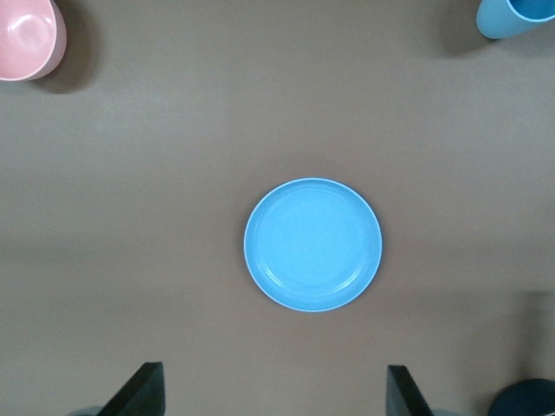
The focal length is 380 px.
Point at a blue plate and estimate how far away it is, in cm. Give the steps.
Location: (313, 237)
Edge pixels: (244, 245), (381, 245)
Size in the image = 381 − 244 = 137 px
True size ≈ 20.0 cm
Depth = focal length × true size ÷ size in the image = 380 × 20.0 ÷ 137 = 55.5 cm
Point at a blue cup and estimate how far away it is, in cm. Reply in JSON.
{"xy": [500, 19], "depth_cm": 43.8}
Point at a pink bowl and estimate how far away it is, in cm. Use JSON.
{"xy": [25, 28], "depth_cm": 51.6}
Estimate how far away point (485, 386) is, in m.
0.609
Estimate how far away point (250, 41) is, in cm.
51.7
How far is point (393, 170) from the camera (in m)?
0.545
